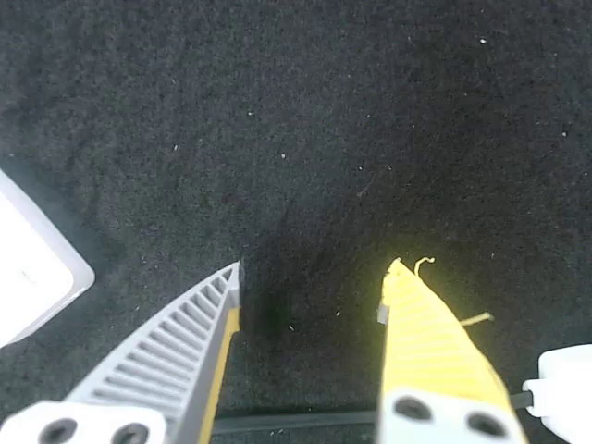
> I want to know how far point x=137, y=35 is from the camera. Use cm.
14.6
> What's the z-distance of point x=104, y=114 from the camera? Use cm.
14.3
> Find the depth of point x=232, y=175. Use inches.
5.8
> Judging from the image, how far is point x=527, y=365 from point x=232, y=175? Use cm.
12.7
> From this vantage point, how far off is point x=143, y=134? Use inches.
5.7
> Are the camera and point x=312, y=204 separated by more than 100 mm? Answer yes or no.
Yes.
